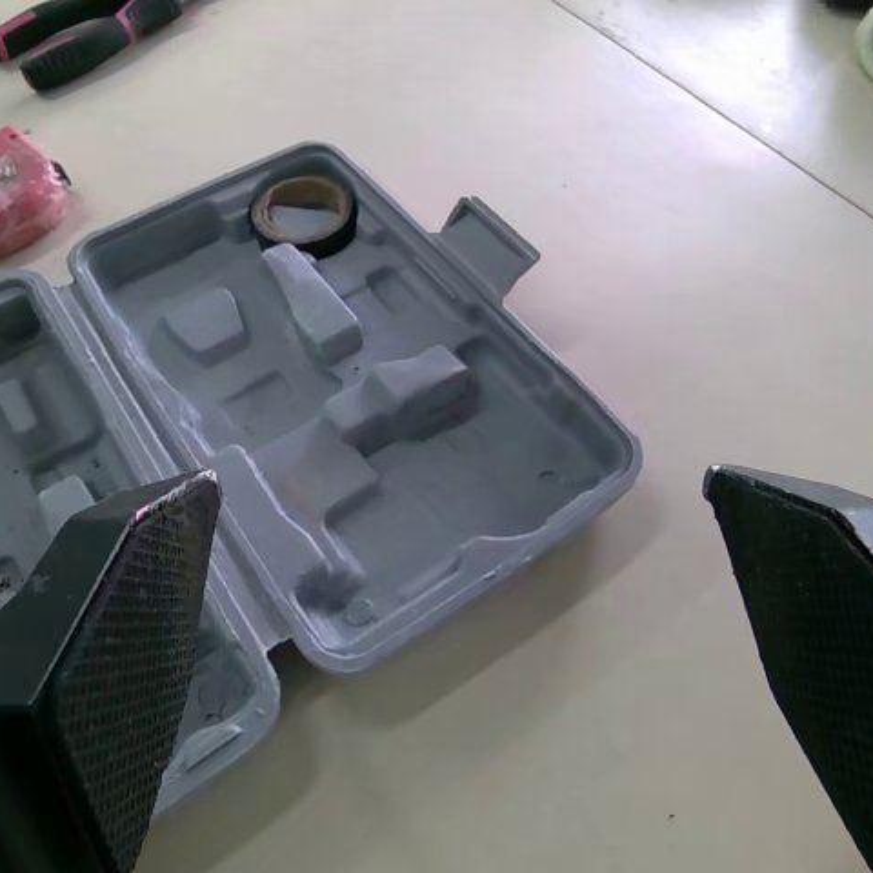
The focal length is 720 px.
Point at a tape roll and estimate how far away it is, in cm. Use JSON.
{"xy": [319, 195], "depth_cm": 29.6}
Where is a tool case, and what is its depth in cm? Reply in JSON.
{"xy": [404, 468], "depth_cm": 23.5}
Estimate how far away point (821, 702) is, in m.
0.076
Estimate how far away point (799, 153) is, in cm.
32.6
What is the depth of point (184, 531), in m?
0.089
